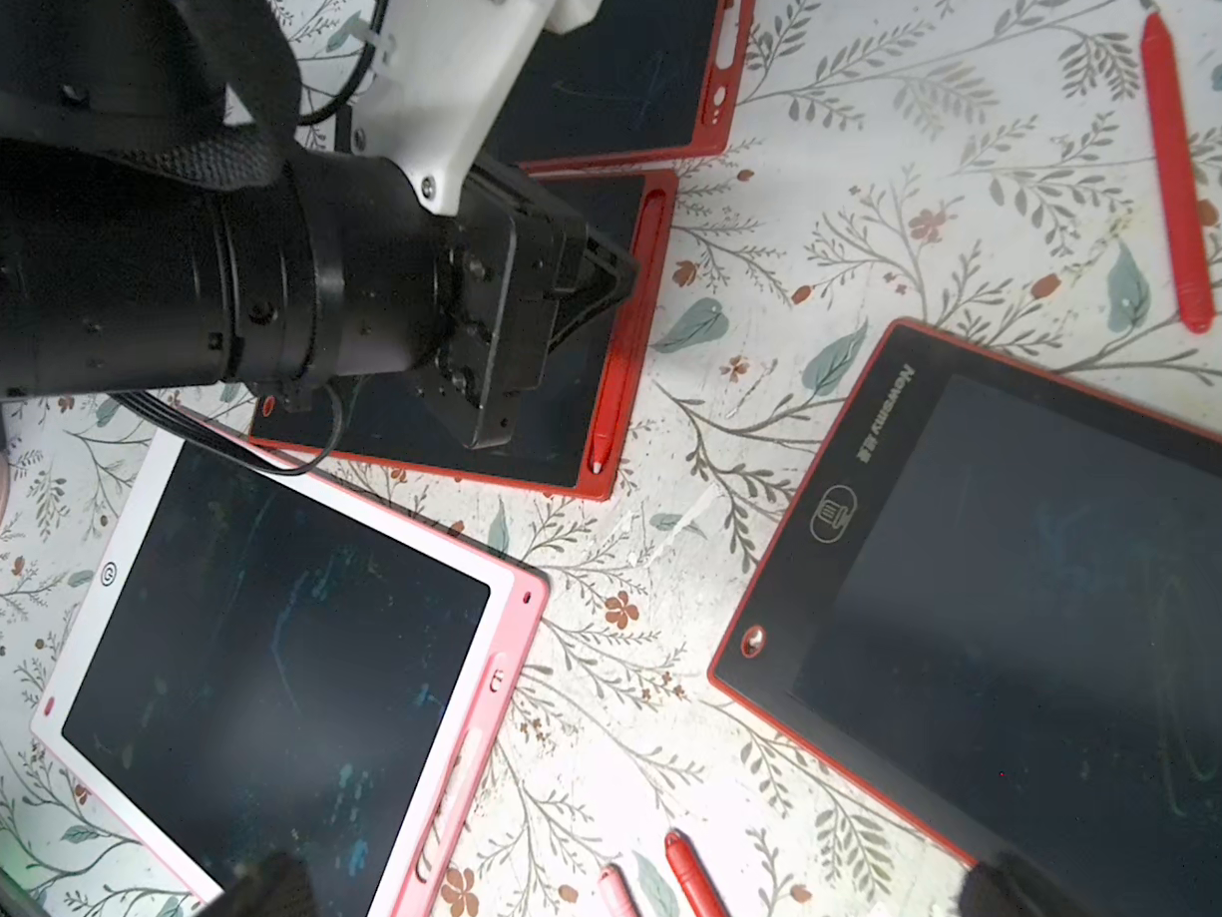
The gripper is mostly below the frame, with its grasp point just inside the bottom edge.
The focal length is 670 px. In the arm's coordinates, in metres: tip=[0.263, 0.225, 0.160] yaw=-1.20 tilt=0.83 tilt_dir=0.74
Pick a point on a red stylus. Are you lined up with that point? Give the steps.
Red stylus: at (1160, 57)
Where the gripper would land, going straight down: (811, 798)
Gap right in the picture ~ 0.138 m
Gap up in the picture ~ 0.233 m
Picture right, in the arm's axes = (cos(yaw), sin(yaw)) = (cos(-1.20), sin(-1.20)) = (0.362, -0.932)
Picture up, in the arm's axes = (-sin(yaw), cos(yaw)) = (0.932, 0.362)
Move = gap right * picture right + gap up * picture up = 0.138 * (0.362, -0.932) + 0.233 * (0.932, 0.362) = (0.267, -0.044) m
Goal = tip + move = (0.263, 0.225) + (0.267, -0.044) = (0.530, 0.181) m
Distance to move = sqrt(0.267**2 + (-0.044)**2) = 0.271 m
Lined up (within 0.02 m)? 0.271 >= 0.02, so no
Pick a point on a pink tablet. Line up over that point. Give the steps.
Pink tablet: at (275, 697)
Where the gripper would land, going straight down: (811, 798)
Gap right in the picture ~ -0.245 m
Gap up in the picture ~ 0.033 m
Picture right, in the arm's axes = (cos(yaw), sin(yaw)) = (cos(-1.20), sin(-1.20)) = (0.362, -0.932)
Picture up, in the arm's axes = (-sin(yaw), cos(yaw)) = (0.932, 0.362)
Move = gap right * picture right + gap up * picture up = -0.245 * (0.362, -0.932) + 0.033 * (0.932, 0.362) = (-0.058, 0.240) m
Goal = tip + move = (0.263, 0.225) + (-0.058, 0.240) = (0.205, 0.465) m
Distance to move = sqrt((-0.058)**2 + 0.240**2) = 0.247 m
Lined up before moving (within 0.02 m)? 0.247 >= 0.02, so no
